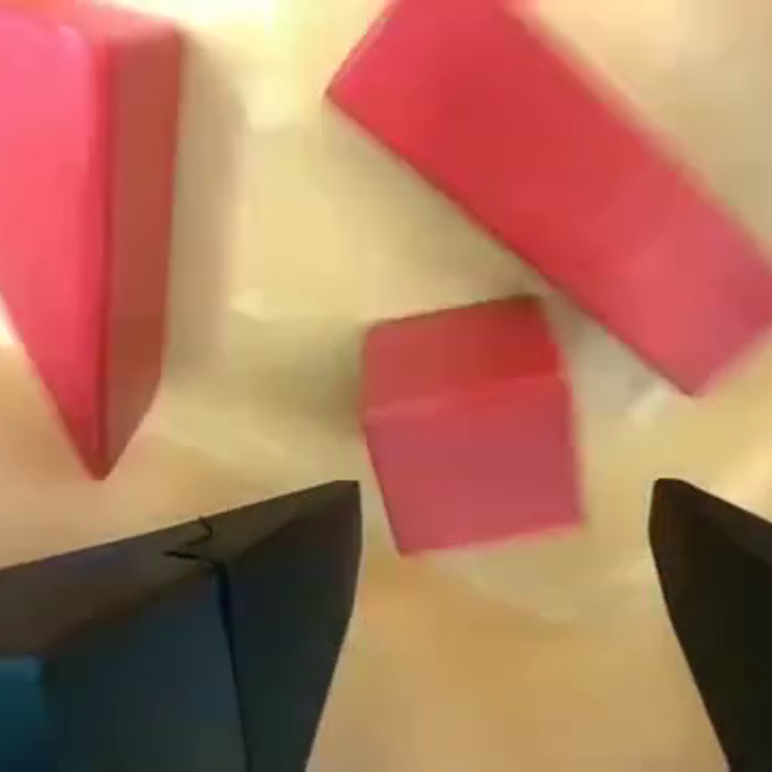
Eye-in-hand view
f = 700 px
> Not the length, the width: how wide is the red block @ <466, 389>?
3.0 cm
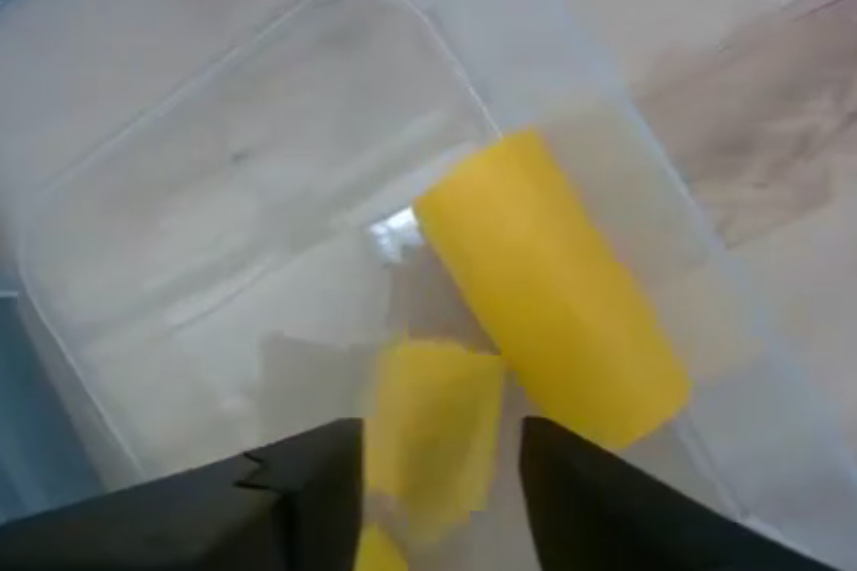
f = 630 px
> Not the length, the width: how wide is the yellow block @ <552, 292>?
2.7 cm
